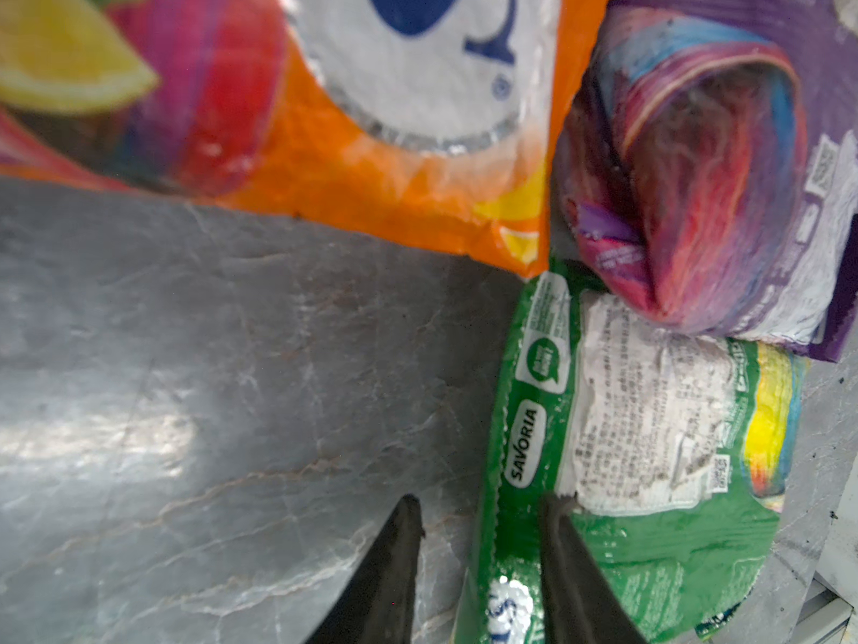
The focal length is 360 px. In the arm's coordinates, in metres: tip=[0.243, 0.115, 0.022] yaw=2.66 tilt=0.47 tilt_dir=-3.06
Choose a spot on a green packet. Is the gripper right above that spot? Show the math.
Green packet: at (644, 419)
Spot straight below the gripper: (450, 475)
Offset right in the picture ≈ 0.048 m
Offset up in the picture ≈ 0.020 m
Picture right, in the arm's axes = (cos(yaw), sin(yaw)) = (cos(2.66), sin(2.66)) = (-0.886, 0.463)
Picture up, in the arm's axes = (-sin(yaw), cos(yaw)) = (-0.463, -0.886)
Move = offset right × picture right + offset up × picture up = 0.048 × (-0.886, 0.463) + 0.020 × (-0.463, -0.886) = (-0.052, 0.005) m
Goal = tip + move = (0.243, 0.115) + (-0.052, 0.005) = (0.191, 0.120) m
Length of the move = √((-0.052)² + 0.005²) = 0.052 m
Lined up (within 0.02 m)? 0.052 ≥ 0.02, so no
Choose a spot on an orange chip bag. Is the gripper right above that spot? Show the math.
Orange chip bag: at (376, 117)
Spot straight below the gripper: (450, 475)
Offset right in the picture ≈ -0.024 m
Offset up in the picture ≈ 0.082 m
Picture right, in the arm's axes = (cos(yaw), sin(yaw)) = (cos(2.66), sin(2.66)) = (-0.886, 0.463)
Picture up, in the arm's axes = (-sin(yaw), cos(yaw)) = (-0.463, -0.886)
Move = offset right × picture right + offset up × picture up = -0.024 × (-0.886, 0.463) + 0.082 × (-0.463, -0.886) = (-0.017, -0.084) m
Goal = tip + move = (0.243, 0.115) + (-0.017, -0.084) = (0.226, 0.031) m
Length of the move = √((-0.017)² + (-0.084)²) = 0.086 m
Lined up (within 0.02 m)? 0.086 ≥ 0.02, so no
